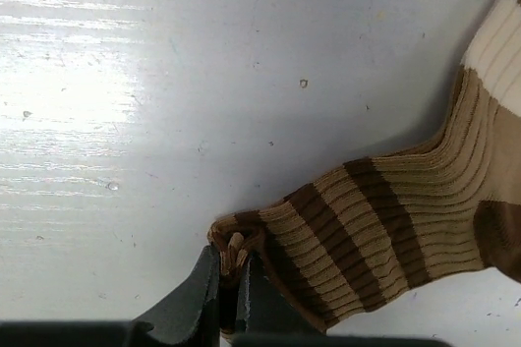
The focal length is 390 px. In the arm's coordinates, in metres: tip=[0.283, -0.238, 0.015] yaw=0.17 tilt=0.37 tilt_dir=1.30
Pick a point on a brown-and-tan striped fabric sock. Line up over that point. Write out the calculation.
Brown-and-tan striped fabric sock: at (385, 225)
Going straight down, the gripper lands at: (234, 242)
Gap right in the image: about 0.060 m
Gap up in the image: about 0.009 m
Image right, in the arm's axes = (cos(yaw), sin(yaw)) = (cos(0.17), sin(0.17)) = (0.986, 0.169)
Image up, in the arm's axes = (-sin(yaw), cos(yaw)) = (-0.169, 0.986)
Move = gap right * image right + gap up * image up = 0.060 * (0.986, 0.169) + 0.009 * (-0.169, 0.986) = (0.058, 0.019) m
New position = tip + move = (0.283, -0.238) + (0.058, 0.019) = (0.341, -0.219) m
Distance to move = sqrt(0.058^2 + 0.019^2) = 0.061 m
Lined up to begin with (within 0.02 m)? 0.061 >= 0.02, so no
